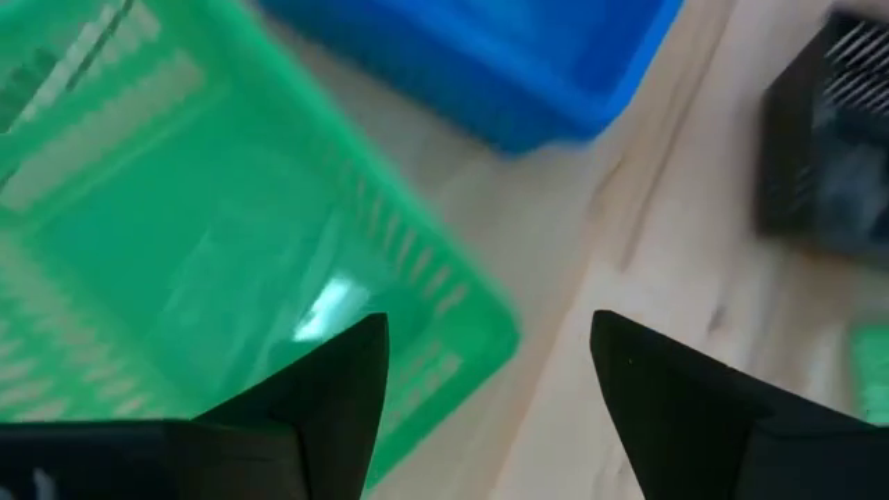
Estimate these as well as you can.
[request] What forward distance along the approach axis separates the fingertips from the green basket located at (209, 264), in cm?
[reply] 10.2
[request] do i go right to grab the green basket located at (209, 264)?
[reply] No.
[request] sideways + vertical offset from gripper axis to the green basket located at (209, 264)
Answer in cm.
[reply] left: 12.5 / down: 2.2
